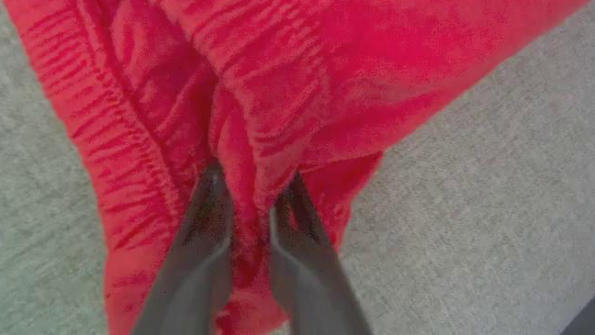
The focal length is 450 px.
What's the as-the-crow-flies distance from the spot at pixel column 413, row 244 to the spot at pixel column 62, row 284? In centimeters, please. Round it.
9
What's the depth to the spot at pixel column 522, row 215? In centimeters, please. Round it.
14
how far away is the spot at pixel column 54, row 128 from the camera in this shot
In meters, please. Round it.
0.10
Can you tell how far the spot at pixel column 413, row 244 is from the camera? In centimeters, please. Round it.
13
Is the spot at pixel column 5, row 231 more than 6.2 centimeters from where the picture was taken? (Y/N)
Y
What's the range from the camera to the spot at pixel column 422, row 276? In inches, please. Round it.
5
